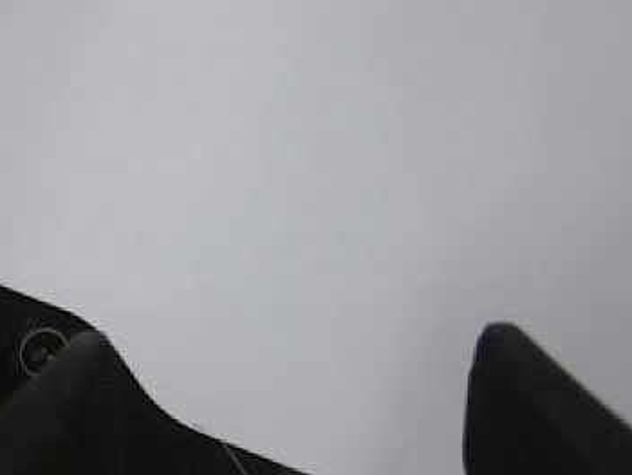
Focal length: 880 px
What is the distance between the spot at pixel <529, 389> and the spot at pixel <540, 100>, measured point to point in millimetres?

257 mm

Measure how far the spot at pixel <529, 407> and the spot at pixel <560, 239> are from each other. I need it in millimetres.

252 mm

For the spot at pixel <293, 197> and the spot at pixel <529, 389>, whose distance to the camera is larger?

the spot at pixel <293, 197>

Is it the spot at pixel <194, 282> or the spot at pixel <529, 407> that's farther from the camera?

the spot at pixel <194, 282>

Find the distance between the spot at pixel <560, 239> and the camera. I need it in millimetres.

337 mm

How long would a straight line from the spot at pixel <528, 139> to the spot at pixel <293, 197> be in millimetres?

92 mm

